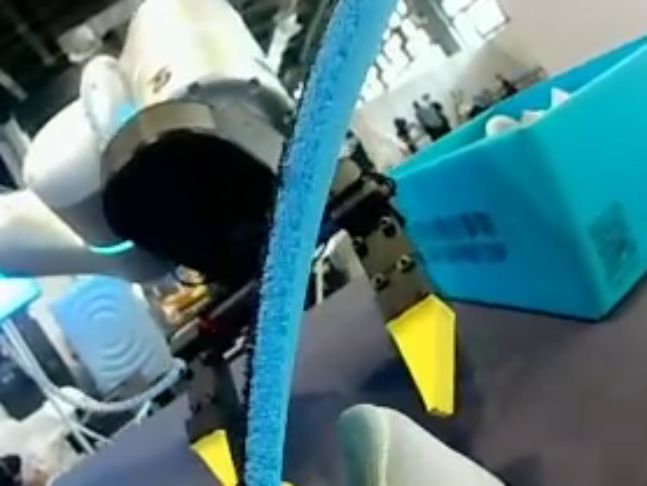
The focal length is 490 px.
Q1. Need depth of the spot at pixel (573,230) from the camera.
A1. Maybe 29 cm.

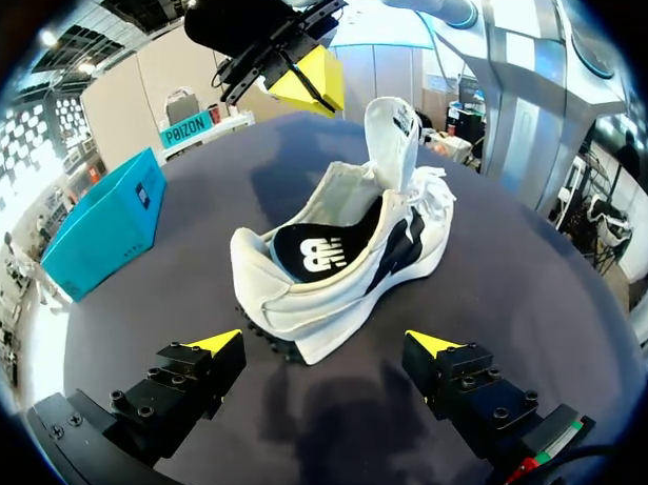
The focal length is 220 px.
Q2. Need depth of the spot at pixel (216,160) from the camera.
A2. Maybe 59 cm.

